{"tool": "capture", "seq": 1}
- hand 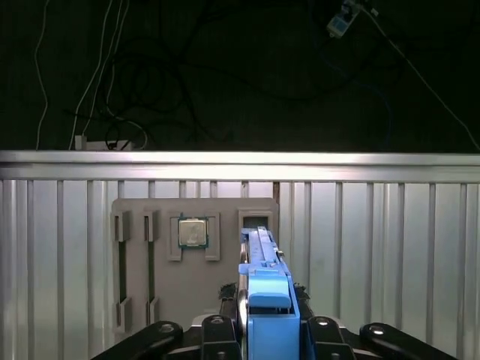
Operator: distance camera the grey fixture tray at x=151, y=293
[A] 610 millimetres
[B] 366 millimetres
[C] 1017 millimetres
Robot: B
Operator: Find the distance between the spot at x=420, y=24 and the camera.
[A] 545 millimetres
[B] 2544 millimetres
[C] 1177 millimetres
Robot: C
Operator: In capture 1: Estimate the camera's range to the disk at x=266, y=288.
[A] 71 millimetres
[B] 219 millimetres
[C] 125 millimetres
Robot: C
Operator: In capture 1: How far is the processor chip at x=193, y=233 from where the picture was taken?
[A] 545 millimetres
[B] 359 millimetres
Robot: B
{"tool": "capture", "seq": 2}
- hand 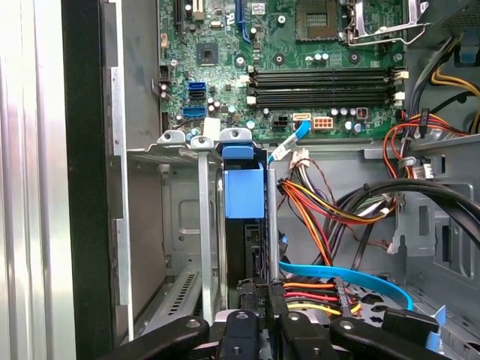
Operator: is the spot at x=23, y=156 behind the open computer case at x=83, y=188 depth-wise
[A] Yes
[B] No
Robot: A
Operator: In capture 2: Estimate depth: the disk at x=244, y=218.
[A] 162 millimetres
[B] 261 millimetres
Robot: A
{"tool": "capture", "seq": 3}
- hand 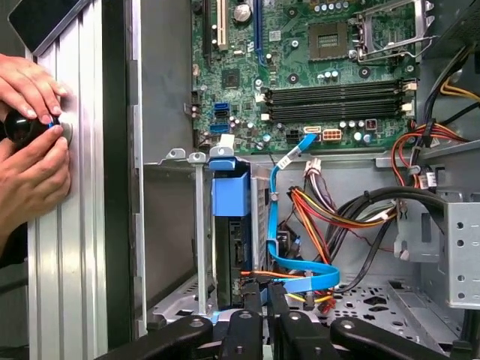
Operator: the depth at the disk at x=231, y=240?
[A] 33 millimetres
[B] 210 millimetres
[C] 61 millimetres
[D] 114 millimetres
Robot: B
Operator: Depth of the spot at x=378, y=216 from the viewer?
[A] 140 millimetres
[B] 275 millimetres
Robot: B
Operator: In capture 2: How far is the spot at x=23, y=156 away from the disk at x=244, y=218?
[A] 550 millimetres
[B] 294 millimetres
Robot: B
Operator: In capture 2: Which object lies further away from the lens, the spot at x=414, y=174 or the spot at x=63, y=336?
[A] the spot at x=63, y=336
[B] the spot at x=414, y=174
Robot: A
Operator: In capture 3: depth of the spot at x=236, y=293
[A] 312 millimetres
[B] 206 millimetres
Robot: B
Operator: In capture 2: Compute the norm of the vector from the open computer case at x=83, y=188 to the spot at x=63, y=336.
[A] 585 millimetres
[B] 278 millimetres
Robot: B
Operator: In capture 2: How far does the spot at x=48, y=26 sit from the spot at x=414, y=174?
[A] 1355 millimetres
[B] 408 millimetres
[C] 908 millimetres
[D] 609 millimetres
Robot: B
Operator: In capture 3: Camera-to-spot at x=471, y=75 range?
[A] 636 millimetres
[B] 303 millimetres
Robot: B
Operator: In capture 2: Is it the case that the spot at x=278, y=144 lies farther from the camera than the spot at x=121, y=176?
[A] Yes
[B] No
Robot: A
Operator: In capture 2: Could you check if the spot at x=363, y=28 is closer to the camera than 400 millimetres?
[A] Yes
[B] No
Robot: A
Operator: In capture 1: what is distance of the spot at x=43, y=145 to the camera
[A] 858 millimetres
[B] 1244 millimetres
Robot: B
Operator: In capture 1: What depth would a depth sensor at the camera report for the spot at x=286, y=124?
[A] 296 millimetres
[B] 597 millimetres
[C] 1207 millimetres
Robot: C
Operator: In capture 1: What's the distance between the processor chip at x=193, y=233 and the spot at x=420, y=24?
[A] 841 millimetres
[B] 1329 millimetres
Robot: B
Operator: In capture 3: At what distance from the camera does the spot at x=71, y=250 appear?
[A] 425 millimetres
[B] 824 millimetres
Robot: A
